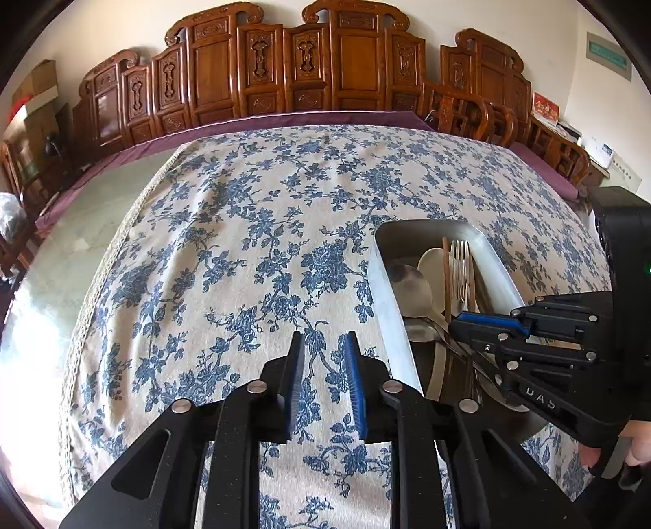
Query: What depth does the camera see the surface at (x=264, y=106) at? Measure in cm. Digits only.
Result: 97.6
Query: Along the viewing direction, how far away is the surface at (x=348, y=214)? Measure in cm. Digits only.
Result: 31.3
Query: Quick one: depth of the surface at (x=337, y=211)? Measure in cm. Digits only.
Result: 31.5
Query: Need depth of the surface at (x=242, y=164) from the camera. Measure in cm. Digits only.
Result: 40.7
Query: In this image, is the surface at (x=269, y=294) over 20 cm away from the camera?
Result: yes
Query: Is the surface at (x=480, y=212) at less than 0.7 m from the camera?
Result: yes
